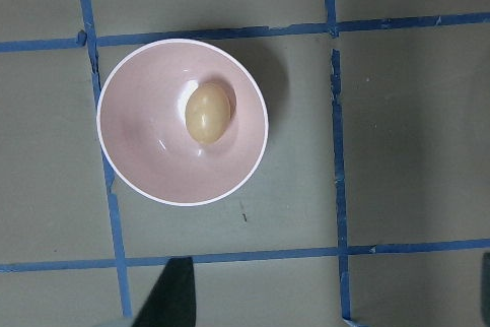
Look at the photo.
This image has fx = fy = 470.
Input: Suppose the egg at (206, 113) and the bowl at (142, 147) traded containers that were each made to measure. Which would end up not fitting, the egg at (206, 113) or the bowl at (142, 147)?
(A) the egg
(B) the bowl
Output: B
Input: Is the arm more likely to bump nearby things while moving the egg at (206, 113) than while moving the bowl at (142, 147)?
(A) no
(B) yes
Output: A
